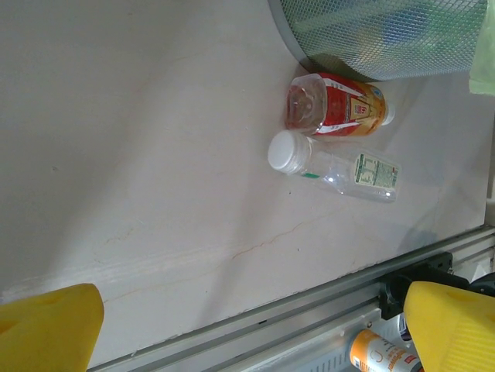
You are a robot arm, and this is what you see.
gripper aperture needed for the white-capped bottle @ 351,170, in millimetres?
48 millimeters

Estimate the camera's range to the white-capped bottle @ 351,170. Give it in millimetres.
302 millimeters

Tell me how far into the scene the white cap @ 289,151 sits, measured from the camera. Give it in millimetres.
276 millimeters

